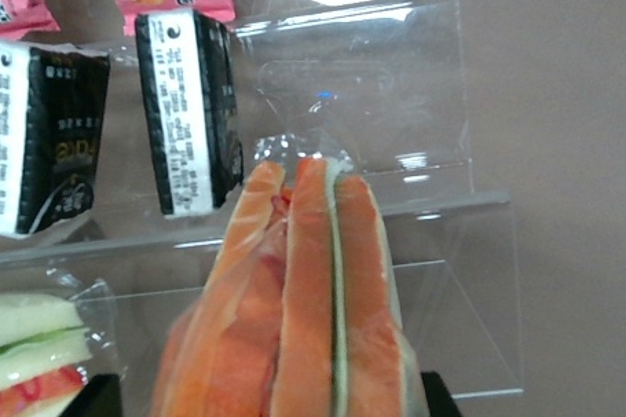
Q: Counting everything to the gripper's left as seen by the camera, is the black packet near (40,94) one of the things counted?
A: yes
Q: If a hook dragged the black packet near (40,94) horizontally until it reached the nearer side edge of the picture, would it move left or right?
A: left
